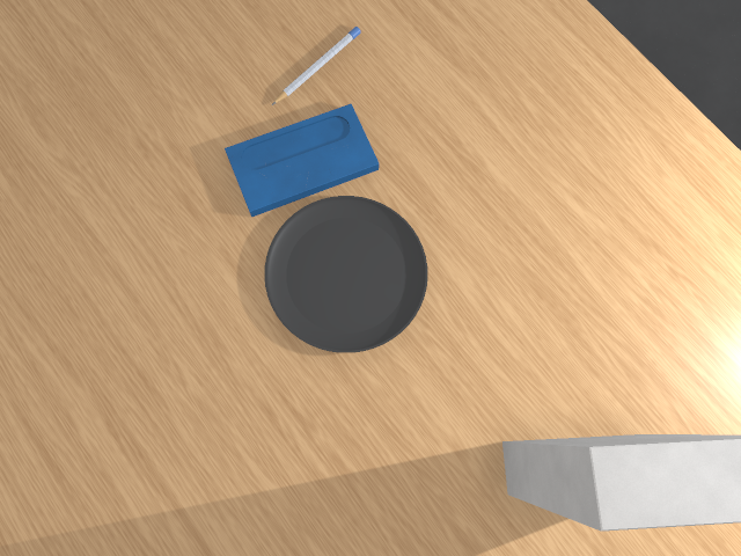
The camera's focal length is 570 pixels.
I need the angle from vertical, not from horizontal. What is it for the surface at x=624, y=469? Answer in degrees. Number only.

90

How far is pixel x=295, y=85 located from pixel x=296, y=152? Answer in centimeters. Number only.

8.5

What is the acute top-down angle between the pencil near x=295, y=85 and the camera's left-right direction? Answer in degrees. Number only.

47

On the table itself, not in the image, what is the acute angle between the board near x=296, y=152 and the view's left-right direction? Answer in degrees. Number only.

23

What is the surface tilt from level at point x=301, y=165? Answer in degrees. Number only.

0

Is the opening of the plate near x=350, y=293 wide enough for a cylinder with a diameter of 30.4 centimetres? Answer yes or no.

No.

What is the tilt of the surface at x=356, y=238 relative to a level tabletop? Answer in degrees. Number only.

0

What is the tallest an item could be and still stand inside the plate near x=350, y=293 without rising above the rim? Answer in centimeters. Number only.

1.0

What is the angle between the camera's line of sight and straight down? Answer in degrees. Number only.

15

